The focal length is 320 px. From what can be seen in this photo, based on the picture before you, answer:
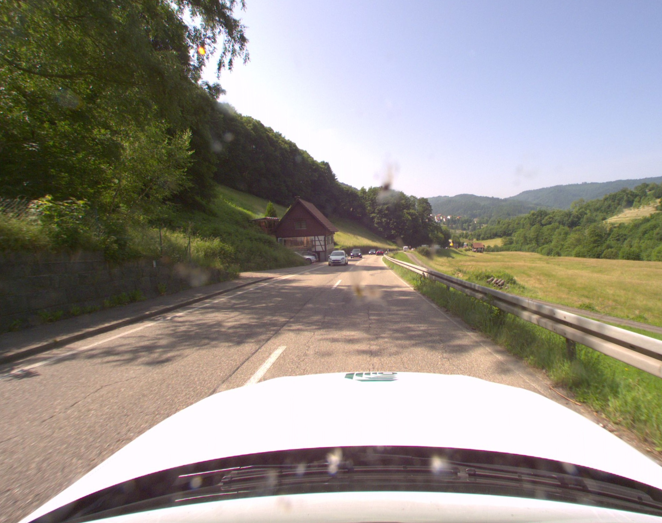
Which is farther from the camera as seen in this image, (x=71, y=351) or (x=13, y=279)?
(x=13, y=279)

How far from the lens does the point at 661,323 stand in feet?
110

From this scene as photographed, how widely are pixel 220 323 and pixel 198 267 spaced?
7.28 metres

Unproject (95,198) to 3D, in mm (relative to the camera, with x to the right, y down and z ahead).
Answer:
(-10100, -2718, 15205)

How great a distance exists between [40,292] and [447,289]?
9823mm

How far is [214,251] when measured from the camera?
22.0 m

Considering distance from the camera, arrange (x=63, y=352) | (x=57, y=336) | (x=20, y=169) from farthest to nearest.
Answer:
(x=20, y=169)
(x=57, y=336)
(x=63, y=352)

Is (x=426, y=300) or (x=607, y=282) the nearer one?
(x=426, y=300)

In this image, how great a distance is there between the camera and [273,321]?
7.39m

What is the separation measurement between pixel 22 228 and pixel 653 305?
6743cm

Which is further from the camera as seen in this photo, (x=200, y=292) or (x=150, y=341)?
(x=200, y=292)

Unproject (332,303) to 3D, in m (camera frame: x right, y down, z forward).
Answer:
(0.09, 1.21, 9.53)

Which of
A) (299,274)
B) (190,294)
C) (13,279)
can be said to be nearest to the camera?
(13,279)

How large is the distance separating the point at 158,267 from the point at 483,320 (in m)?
10.4

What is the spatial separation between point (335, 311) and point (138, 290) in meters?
6.22

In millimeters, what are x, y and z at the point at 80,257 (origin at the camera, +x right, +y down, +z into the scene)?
(-6001, -127, 8587)

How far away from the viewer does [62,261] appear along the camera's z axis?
26.8ft

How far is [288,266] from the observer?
29.7 meters

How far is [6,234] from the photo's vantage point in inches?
284

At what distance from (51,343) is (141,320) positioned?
2.00 meters

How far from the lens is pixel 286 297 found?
11.0 meters

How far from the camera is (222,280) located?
1578 cm

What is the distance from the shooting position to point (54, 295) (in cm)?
782
